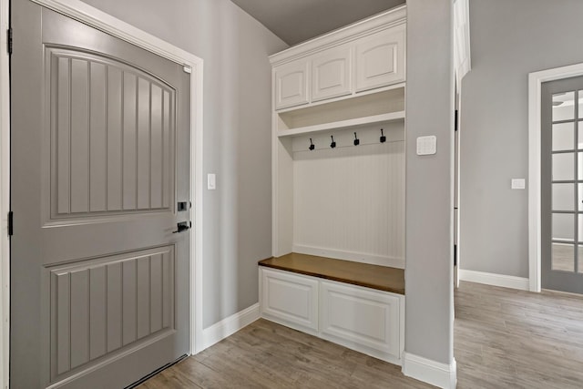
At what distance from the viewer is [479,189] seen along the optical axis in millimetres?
3367

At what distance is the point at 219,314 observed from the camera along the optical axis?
218 centimetres

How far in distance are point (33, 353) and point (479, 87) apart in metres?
4.61

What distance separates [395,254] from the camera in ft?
7.79

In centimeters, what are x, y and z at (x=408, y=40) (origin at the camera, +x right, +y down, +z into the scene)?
(75, -98, 173)

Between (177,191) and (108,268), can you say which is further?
(177,191)

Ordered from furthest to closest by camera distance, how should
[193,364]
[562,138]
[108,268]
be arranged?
[562,138] → [193,364] → [108,268]

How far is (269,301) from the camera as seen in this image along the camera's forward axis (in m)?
2.48

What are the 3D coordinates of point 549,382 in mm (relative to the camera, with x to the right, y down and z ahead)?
(1566, 1138, 1643)

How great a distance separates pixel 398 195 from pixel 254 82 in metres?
1.66

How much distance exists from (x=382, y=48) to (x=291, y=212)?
1.73m

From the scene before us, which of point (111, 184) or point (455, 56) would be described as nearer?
point (111, 184)

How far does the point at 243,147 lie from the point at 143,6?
3.78 ft

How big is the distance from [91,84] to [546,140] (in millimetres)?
4245

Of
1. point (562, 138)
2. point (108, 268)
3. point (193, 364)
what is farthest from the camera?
point (562, 138)

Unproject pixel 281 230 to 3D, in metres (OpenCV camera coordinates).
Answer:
(-0.11, 0.37, 2.79)

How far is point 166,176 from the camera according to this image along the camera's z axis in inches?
71.9

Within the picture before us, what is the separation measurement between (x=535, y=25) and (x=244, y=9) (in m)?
3.24

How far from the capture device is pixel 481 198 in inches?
132

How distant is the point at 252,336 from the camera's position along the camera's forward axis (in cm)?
221

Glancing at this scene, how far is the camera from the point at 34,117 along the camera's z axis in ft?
4.17

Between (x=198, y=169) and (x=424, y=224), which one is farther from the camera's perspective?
(x=198, y=169)

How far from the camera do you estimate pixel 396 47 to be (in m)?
2.01
